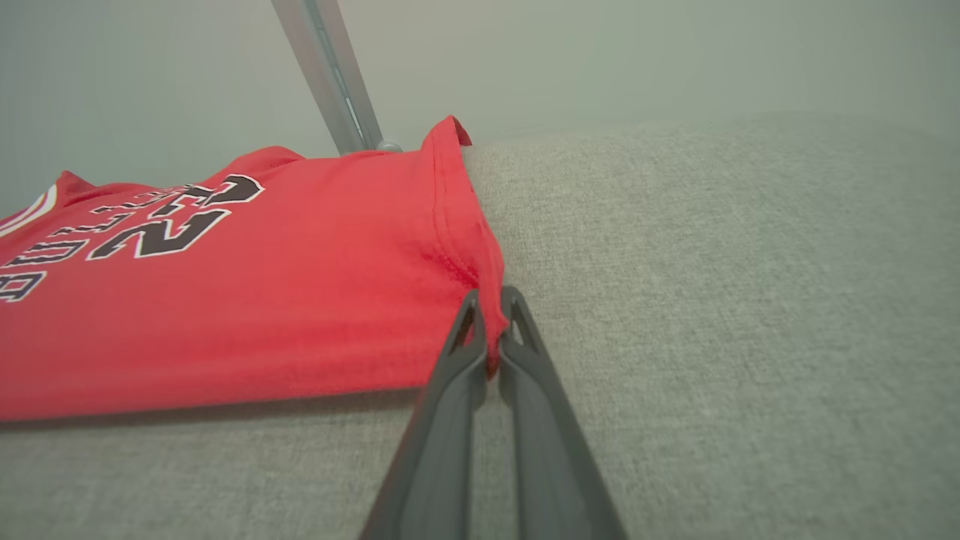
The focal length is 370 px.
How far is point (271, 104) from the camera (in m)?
0.509
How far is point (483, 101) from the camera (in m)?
0.516
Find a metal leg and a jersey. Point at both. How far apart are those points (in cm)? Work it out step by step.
Metal leg: at (329, 76), depth ≈ 48.9 cm
Jersey: at (224, 300), depth ≈ 14.0 cm
Gap in the image plane ≈ 28.8 cm
Depth gap = 48.9 - 14.0 = 34.9 cm
Straight-line distance = sqrt(gap in the image plane^2 + depth gap^2) = sqrt(28.8^2 + 34.9^2) = 45.2 cm
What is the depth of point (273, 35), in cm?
44.9
